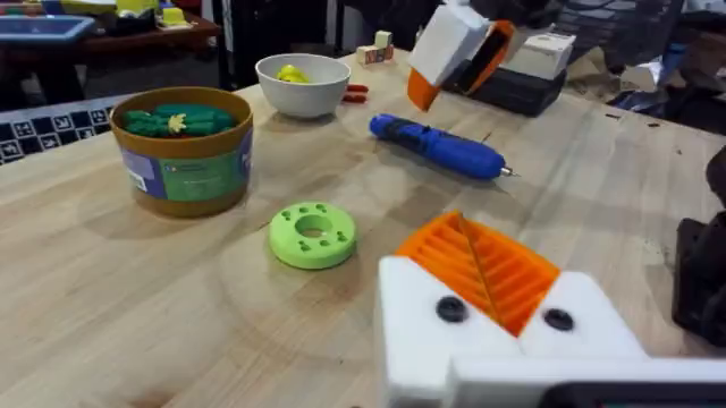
1. depth from camera for point column 193, row 126
42.2 cm.
2. Order point column 496, row 81 and point column 234, row 118 by distance to the camera: which is closest?
Point column 234, row 118.
3. Which one is deeper in the image, point column 444, row 107 or point column 246, row 210?
Point column 444, row 107.
4. Which of these two is further from the camera: point column 601, row 27, point column 343, row 66?
Point column 601, row 27.
